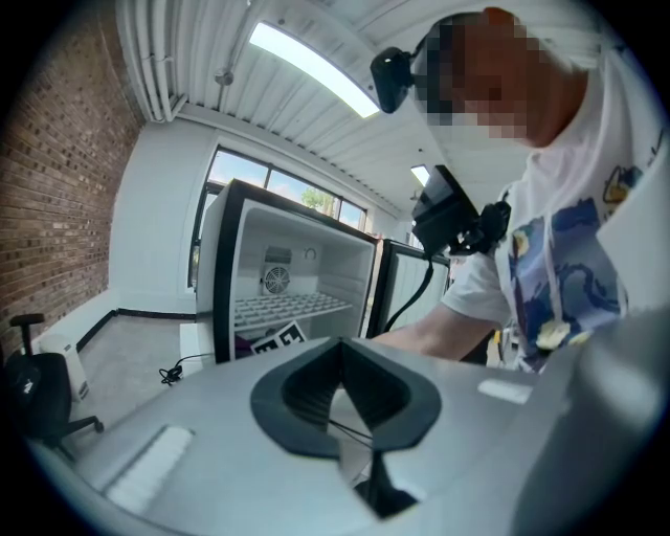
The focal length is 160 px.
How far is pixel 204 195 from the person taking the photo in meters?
1.670

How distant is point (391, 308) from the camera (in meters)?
0.448

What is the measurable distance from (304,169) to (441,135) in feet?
6.598

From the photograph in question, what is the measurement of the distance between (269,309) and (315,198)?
9.571 ft

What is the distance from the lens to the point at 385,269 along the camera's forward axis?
0.410 metres

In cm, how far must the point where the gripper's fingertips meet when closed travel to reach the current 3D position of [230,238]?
16.7

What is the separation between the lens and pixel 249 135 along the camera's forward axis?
5.280 ft

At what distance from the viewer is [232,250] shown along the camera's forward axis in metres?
0.172

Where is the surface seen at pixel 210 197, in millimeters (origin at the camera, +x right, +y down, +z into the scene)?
(-1707, -890, 1736)

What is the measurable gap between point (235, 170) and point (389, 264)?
8.537 feet

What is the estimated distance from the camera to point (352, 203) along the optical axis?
3.505 metres

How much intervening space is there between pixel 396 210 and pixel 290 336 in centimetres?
433.5

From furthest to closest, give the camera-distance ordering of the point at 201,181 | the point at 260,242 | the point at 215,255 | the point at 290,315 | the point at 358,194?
the point at 358,194 → the point at 201,181 → the point at 260,242 → the point at 290,315 → the point at 215,255

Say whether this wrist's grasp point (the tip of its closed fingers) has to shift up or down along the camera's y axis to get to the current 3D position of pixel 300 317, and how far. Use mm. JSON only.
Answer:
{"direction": "down", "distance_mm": 65}

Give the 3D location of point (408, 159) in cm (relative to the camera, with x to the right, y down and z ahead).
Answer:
(107.5, -151.6, 196.6)

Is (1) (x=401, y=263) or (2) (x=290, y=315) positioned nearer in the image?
(2) (x=290, y=315)

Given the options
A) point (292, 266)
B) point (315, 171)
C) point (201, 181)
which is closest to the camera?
point (292, 266)

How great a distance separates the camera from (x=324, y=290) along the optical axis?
53.0cm

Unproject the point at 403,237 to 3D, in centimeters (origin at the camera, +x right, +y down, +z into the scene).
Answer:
(180.4, -67.3, 398.8)

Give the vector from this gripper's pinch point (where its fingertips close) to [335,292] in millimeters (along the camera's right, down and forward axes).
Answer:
(-9, 44, 388)

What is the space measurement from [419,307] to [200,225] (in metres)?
2.535

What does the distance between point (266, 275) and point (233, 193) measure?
11.32 inches

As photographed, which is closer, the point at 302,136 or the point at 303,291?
the point at 303,291

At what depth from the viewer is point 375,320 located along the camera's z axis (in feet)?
1.354

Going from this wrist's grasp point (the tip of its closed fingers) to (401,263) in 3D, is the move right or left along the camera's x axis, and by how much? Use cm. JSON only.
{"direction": "right", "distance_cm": 18.7}

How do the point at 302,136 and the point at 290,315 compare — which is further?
the point at 302,136

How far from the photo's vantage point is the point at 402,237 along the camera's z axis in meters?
3.985
